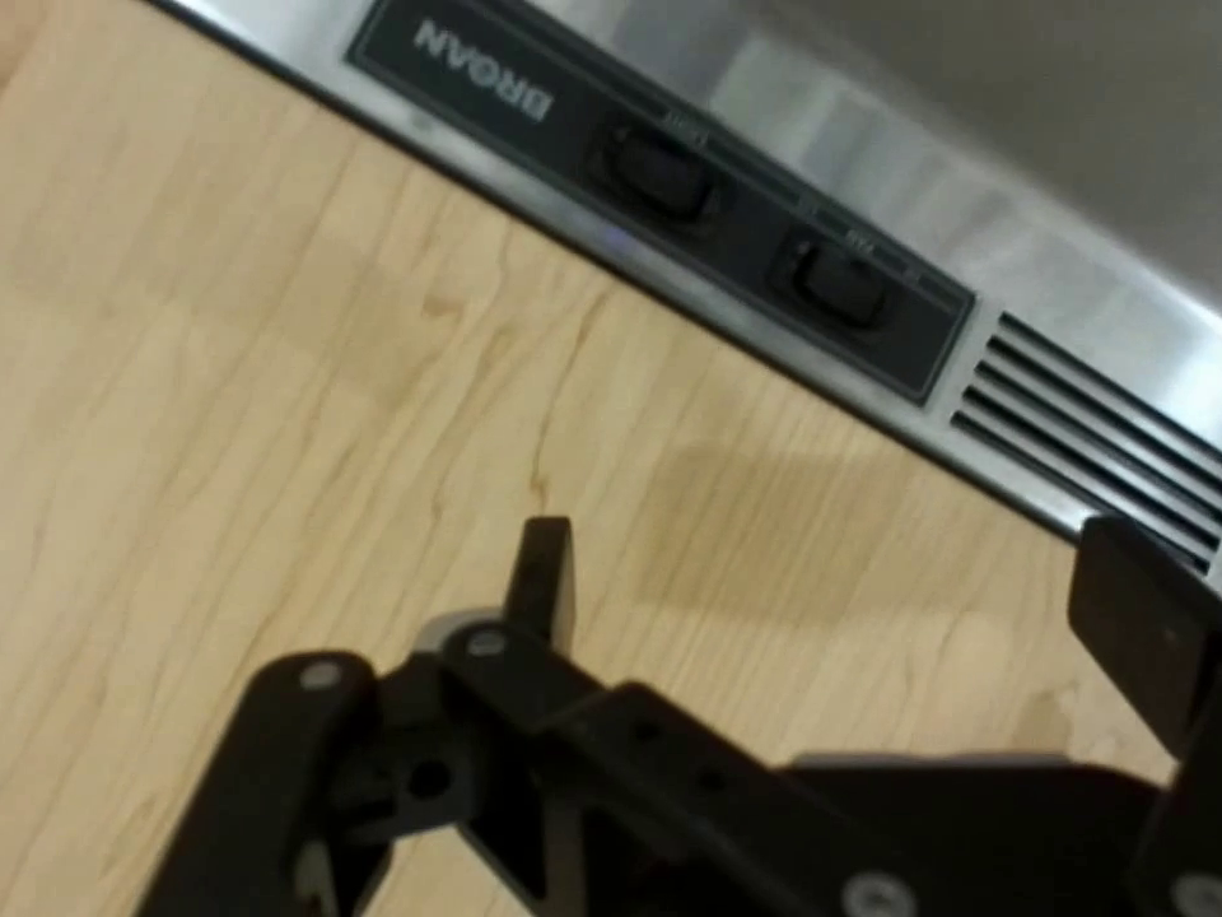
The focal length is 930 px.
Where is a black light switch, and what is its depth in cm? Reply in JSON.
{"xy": [842, 284], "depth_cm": 20.6}
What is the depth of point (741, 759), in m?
0.089
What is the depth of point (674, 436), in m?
0.205
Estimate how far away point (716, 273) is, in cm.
20.4
